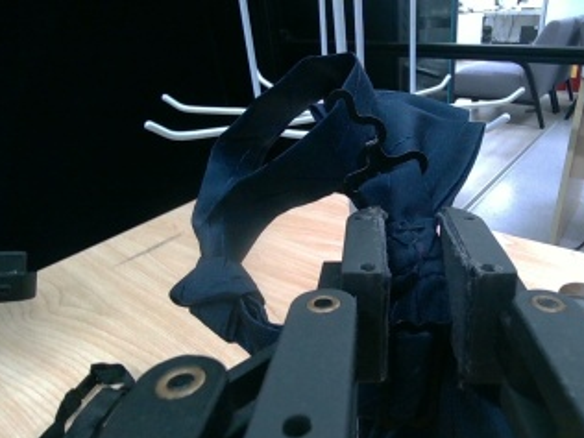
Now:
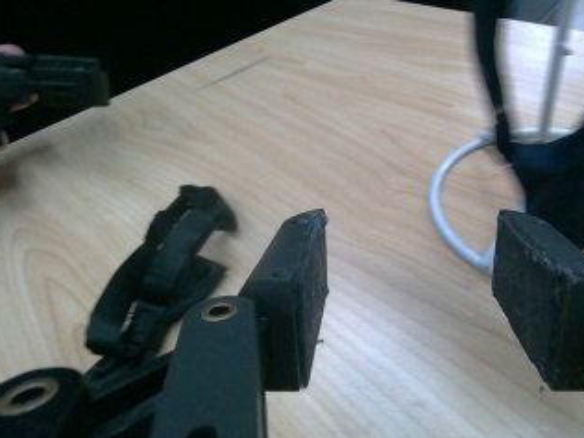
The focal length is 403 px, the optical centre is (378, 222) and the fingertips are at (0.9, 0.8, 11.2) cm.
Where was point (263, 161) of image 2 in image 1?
[167, 335]
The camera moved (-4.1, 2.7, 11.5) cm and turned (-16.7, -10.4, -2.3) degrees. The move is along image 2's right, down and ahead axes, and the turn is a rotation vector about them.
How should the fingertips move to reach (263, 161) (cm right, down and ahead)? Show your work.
Match in image 1: (167, 335)
Lens distortion: small
Corrected for the turn = (167, 335) rotated by (16.7, 10.4, 2.3) degrees = (257, 205)
Shift in y = 205 − 161 = 44 px
Pixels from centre = 205 − 222 = -17 px
Depth = (focal length × move down − pixels from centre × move ahead) ÷ shift = (403 × 2.7 − (-17) × 11.5) ÷ 44 = (1088.1 − (-195.5)) ÷ 44 = 1283.6 ÷ 44 = 29.2 cm
Right of the camera = (x − centre x) × depth ÷ focal length = (263 − 378) × 29.2 ÷ 403 = -8.3 cm
Down from the camera = (y − centre y) × depth ÷ focal length = (161 − 222) × 29.2 ÷ 403 = -4.4 cm
From the fingertips = (right, down, depth) − fingertips = (-8.3, -4.4, 29.2) − (0.9, 0.8, 11.2) = (-9.2, -5.2, 18.0) cm
Would the fingertips close on that exact spot? no
